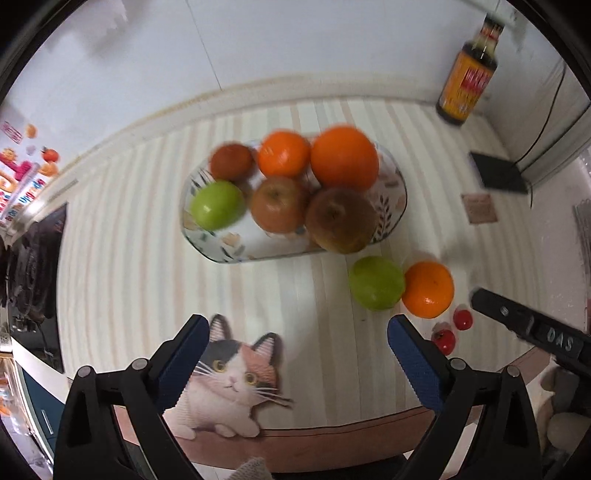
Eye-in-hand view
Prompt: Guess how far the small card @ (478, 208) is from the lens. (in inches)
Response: Estimated at 10.2 in.

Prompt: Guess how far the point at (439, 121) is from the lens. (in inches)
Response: Estimated at 11.9 in.

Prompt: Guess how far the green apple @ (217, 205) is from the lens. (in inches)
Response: Estimated at 8.6 in.

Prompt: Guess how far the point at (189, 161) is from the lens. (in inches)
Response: Estimated at 12.0 in.

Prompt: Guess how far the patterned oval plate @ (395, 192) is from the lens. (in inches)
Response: Estimated at 9.8 in.

